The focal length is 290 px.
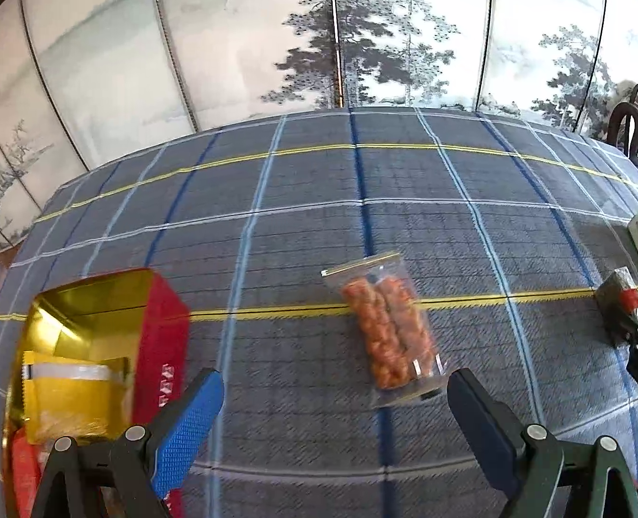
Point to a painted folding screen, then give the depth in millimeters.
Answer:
(336, 37), 651 millimeters

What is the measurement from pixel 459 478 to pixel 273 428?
114 millimetres

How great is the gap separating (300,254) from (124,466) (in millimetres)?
196

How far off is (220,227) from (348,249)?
4.88 inches

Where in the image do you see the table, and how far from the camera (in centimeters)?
(289, 204), 27.5 centimeters

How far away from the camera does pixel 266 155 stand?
34.4 cm

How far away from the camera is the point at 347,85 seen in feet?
2.523

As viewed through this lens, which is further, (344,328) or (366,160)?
(366,160)

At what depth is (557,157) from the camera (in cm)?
31.6

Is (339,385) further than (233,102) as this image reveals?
No

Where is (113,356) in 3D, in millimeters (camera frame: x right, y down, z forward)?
(-173, 75, 190)

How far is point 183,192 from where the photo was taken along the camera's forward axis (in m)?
0.318

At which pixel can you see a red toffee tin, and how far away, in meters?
(158,332), 0.158 meters

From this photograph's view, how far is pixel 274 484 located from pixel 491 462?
0.124 meters

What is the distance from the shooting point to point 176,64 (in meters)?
0.687

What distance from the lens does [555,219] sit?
0.766ft

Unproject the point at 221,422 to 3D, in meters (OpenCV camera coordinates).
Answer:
(-0.062, 0.099, 0.154)

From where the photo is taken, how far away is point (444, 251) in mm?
219

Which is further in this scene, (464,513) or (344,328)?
(344,328)

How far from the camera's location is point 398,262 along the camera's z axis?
0.662 ft
